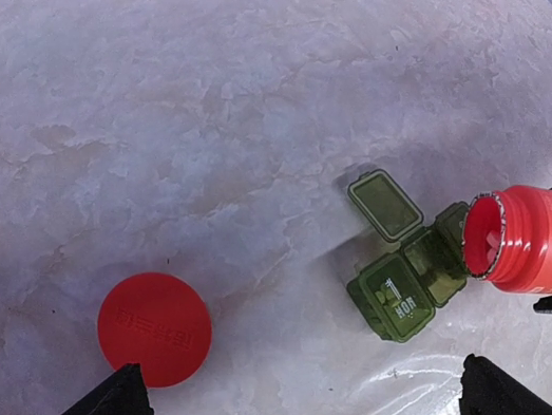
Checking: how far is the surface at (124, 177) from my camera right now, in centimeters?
18.8 cm or so.
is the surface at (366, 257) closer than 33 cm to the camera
yes
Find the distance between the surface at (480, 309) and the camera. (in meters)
I'd say 0.204 m.
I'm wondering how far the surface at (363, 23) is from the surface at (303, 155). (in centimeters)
My estimate is 13.9 cm.
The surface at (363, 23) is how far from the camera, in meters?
Around 0.268 m.
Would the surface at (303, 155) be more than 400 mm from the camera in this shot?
no
